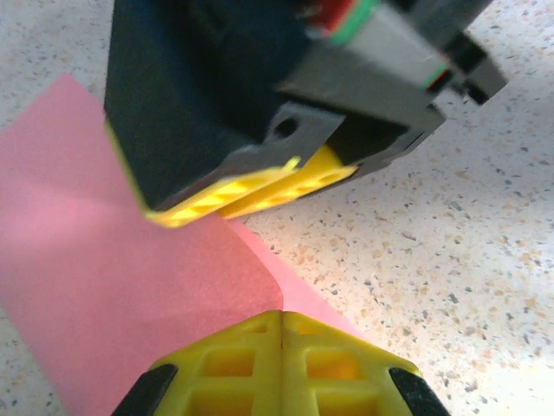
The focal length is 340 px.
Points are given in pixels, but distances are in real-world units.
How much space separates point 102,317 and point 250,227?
0.074m

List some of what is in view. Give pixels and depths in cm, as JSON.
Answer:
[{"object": "paper", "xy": [104, 286], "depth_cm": 14.8}]

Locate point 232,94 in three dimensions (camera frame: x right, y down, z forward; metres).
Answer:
(-0.008, -0.021, 0.062)

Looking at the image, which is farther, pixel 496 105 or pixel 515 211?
pixel 496 105

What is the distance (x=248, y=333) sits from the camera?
0.078m

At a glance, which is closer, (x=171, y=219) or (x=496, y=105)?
(x=171, y=219)

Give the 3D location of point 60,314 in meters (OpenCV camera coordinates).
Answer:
(-0.094, 0.046, 0.145)

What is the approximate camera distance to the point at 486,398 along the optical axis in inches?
4.74

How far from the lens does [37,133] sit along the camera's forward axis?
18.6 cm

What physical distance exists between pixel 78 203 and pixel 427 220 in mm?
166

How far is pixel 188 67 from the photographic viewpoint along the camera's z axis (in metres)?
0.068

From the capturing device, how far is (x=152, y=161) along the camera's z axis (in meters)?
0.075

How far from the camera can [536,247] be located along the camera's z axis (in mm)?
140

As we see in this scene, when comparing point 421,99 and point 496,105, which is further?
point 496,105

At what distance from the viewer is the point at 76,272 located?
0.152m

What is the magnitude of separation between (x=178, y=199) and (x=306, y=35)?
4.4cm

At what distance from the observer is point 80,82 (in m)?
0.201

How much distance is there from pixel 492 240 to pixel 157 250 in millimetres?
147
